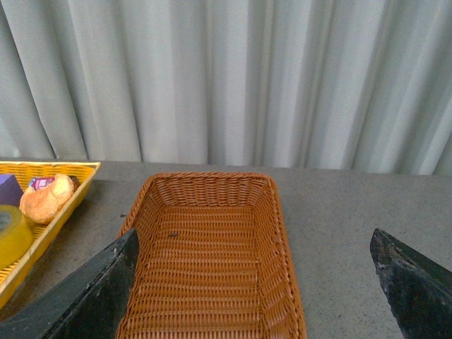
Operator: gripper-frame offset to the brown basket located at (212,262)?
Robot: 1.2 in left / 10.5 in down / 9.1 in forward
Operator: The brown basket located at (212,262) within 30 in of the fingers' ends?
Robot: yes
